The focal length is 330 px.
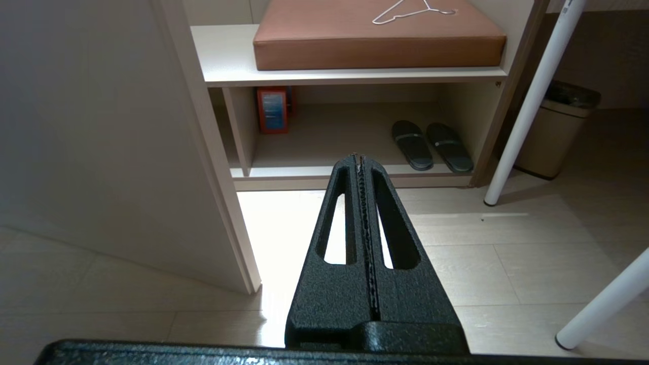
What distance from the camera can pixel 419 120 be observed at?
52.30 inches

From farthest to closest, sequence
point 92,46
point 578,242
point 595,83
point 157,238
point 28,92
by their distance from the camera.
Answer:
point 595,83
point 578,242
point 157,238
point 28,92
point 92,46

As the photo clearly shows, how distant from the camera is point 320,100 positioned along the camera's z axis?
144.7cm

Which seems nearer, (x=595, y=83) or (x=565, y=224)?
(x=565, y=224)

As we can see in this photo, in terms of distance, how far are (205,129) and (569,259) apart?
0.993 m

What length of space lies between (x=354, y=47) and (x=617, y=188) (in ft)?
3.292

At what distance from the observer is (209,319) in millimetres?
835

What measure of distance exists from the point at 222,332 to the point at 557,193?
1.122 metres

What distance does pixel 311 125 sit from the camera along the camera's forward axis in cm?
133.7

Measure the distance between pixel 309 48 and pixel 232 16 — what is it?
1.722 feet

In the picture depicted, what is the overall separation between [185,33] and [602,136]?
5.076 ft

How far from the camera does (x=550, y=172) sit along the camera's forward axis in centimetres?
112.6

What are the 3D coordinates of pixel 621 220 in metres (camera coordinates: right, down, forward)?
(0.907, 0.114, 0.983)

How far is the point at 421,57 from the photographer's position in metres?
0.898

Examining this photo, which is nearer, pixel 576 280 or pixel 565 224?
pixel 576 280

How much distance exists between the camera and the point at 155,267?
3.051ft

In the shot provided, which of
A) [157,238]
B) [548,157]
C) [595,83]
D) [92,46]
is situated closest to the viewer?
[92,46]

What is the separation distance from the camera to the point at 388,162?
1169mm

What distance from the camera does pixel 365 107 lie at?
1.412 metres

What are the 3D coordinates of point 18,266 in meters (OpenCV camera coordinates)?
(-0.911, 0.246, 0.964)

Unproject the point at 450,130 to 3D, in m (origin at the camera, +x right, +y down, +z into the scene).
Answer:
(0.478, -0.204, 1.236)

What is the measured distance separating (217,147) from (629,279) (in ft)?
2.474

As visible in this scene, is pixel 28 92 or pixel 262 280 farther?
pixel 262 280
